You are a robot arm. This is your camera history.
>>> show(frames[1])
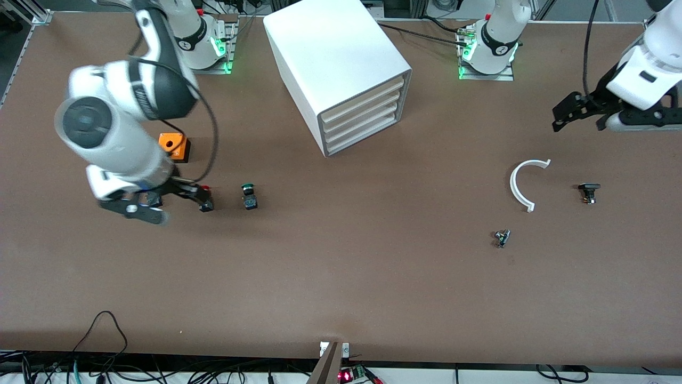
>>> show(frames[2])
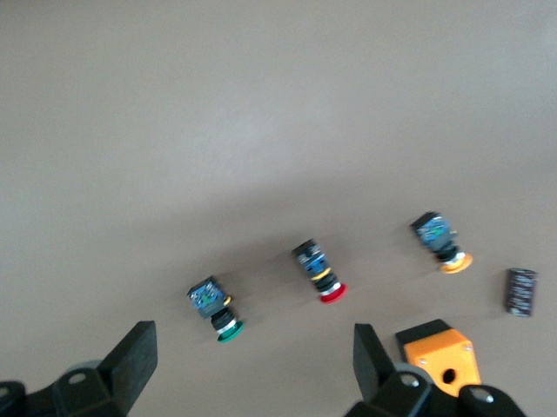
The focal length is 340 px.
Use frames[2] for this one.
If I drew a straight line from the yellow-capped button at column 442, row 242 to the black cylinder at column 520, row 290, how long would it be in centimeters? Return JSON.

{"result_cm": 13.9}

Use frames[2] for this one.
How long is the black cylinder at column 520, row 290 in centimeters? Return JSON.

{"result_cm": 6.6}

